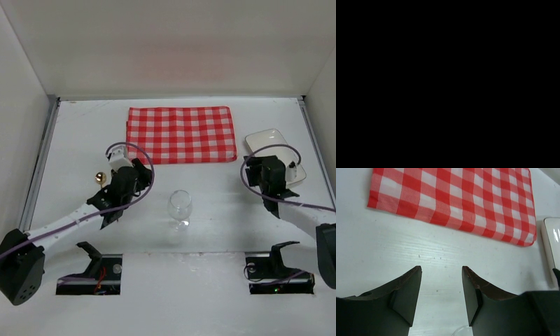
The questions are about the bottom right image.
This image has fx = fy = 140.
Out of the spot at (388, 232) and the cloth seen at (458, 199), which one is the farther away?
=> cloth seen at (458, 199)
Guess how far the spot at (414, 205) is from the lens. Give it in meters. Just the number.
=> 0.239
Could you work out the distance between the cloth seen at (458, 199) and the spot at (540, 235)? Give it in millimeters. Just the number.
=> 350
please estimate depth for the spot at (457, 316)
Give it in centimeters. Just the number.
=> 27.3
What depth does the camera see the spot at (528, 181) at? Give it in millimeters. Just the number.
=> 450
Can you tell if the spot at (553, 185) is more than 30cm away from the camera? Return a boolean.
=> true
